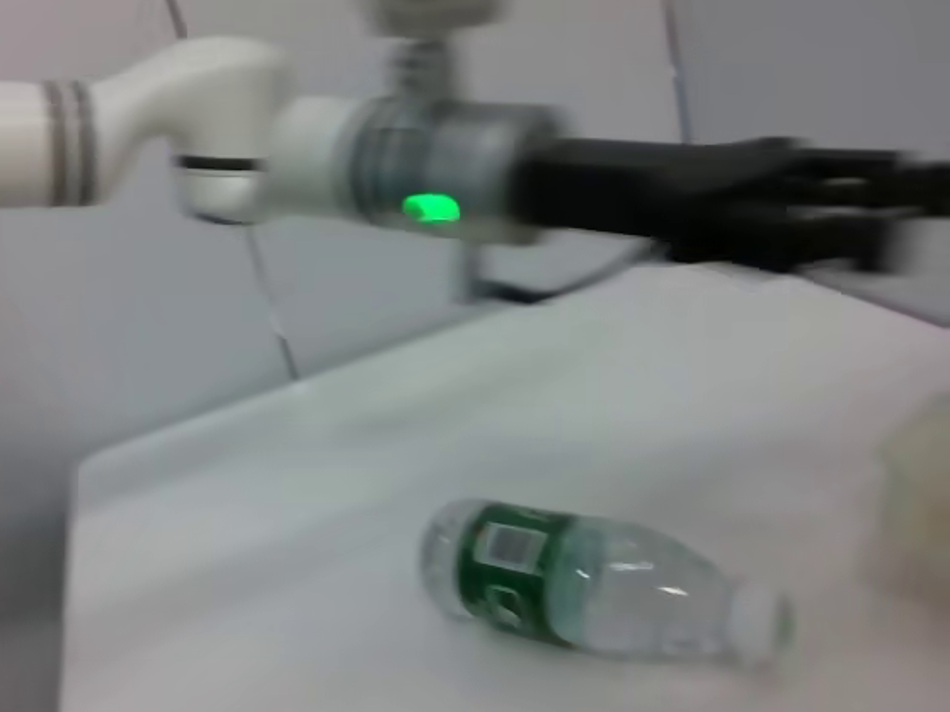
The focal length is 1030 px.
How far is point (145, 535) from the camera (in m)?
0.720
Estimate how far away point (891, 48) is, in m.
0.661
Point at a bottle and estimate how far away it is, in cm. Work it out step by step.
Location: (601, 583)
Edge pixels: (419, 557), (790, 619)
Size in the image = sqrt((790 - 419)^2 + (619 - 557)^2) = 376 px
True size ≈ 18.1 cm
Distance from the camera = focal length * true size / size in the image = 1030 * 18.1 / 376 = 49.6 cm
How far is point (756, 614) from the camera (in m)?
0.443
